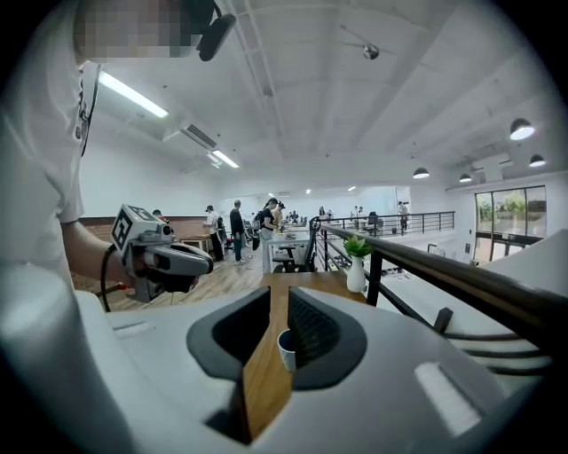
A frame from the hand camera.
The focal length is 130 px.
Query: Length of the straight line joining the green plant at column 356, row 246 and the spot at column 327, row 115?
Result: ~3.42 m
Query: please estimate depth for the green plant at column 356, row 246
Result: ~0.64 m
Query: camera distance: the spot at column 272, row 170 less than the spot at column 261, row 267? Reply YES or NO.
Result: NO
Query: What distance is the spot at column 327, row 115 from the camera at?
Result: ~2.61 m
